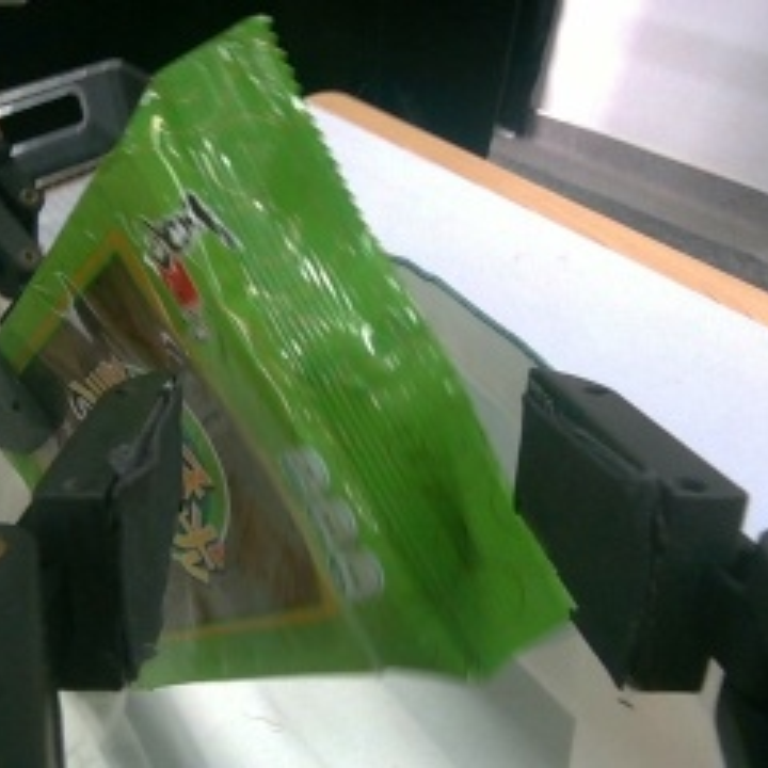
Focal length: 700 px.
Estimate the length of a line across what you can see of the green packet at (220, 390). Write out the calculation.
Real span ~ 11.5 cm
Opposite edges: (101, 167), (369, 667)
Span in the image = sqrt((369 - 101)**2 + (667 - 167)**2) = 567 px
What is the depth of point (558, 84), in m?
1.760
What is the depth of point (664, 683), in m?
0.076
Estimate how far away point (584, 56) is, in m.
1.673
